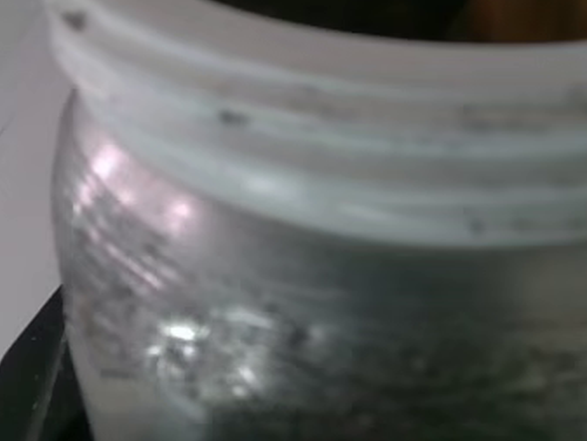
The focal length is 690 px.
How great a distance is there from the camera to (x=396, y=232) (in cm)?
7.0

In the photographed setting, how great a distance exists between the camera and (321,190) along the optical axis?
69 mm

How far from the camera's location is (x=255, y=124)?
0.069 m

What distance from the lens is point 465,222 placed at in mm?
68

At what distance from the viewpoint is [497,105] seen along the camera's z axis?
0.067 meters

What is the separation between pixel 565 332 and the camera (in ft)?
0.179

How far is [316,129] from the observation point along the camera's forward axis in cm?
6.8

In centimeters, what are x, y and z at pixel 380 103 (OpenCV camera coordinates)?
(0.8, -1.1, 6.7)

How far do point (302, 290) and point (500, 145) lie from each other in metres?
0.026

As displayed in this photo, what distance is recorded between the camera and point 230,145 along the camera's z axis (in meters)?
0.071

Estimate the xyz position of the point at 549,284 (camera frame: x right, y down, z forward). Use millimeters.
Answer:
(20, 5, 56)

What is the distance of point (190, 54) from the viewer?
74 mm

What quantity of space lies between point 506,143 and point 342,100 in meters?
0.016

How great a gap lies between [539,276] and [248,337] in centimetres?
2.3

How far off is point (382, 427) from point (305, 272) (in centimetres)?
1.3

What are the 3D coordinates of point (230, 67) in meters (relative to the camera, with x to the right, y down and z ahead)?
(-0.007, -0.016, 0.071)
